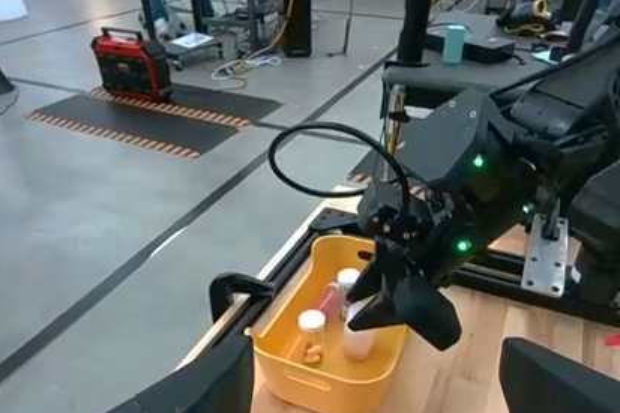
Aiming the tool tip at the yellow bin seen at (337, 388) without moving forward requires 1 cm to the left and 18 cm down.
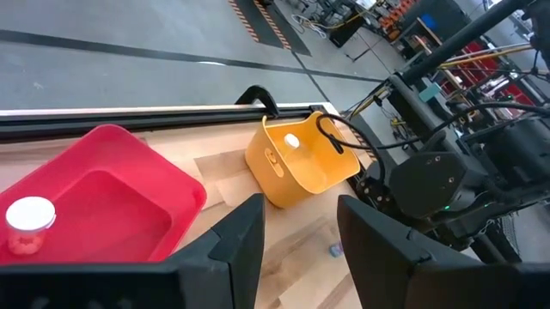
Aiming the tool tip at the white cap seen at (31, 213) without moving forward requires 19 cm to the left and 5 cm down.
